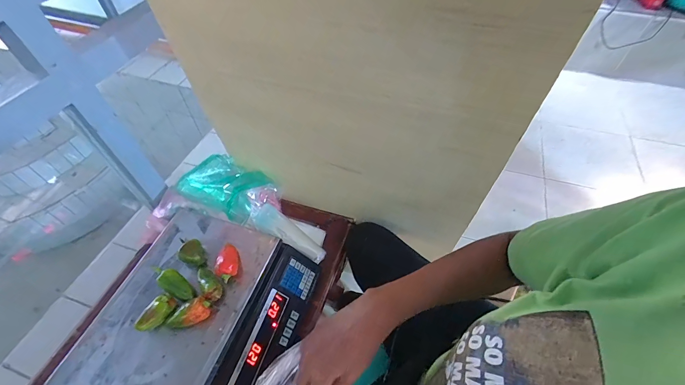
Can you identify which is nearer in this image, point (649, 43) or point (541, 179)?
point (541, 179)

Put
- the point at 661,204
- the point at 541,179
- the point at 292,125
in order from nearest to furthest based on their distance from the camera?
the point at 661,204, the point at 292,125, the point at 541,179

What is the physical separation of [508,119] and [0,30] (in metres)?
0.705

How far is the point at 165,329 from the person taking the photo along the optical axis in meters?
0.509

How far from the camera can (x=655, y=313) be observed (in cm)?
19.6

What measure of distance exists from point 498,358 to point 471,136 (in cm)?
29.3

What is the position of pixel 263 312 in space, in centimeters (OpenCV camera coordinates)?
(-14.1, 21.1, 56.2)

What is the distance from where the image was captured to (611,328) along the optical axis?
0.210 metres

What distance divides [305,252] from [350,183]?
0.188 meters

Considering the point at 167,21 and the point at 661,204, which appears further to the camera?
the point at 167,21

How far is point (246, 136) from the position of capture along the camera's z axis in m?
0.628

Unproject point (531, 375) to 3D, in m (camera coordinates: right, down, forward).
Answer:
(0.140, 0.135, 0.235)

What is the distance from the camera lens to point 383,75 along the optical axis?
412 mm

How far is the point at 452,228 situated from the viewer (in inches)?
25.88

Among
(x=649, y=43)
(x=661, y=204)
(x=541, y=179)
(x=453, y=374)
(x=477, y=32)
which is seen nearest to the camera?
(x=661, y=204)

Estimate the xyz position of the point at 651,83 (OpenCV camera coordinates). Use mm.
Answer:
(1771, -622, 1819)

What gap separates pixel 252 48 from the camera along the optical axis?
17.88 inches

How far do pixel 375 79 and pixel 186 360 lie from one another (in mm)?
502

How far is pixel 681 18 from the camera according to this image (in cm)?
157.4

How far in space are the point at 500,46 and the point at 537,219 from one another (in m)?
1.151

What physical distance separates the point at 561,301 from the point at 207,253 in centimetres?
55.4

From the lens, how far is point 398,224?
711 mm
